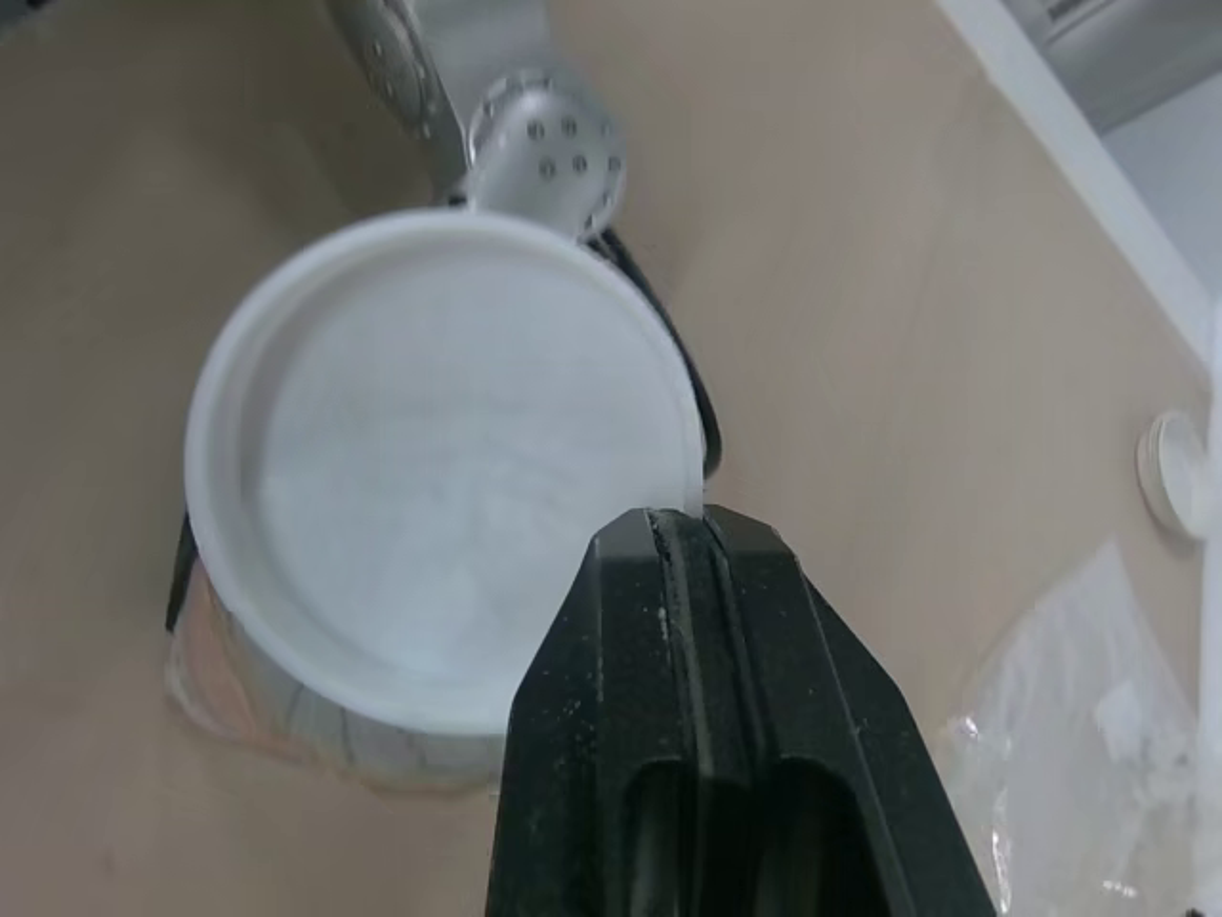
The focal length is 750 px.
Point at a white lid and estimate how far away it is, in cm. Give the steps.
Pixel: (443, 396)
Edge pixels: (259, 643), (598, 262)
Size in pixels = sqrt((598 - 259)**2 + (643 - 262)**2) = 510 px
True size ~ 6.5 cm
Depth = focal length * true size / size in pixels = 750 * 6.5 / 510 = 9.6 cm
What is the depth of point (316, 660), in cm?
9.5
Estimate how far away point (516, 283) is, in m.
0.098
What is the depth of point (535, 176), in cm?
24.1
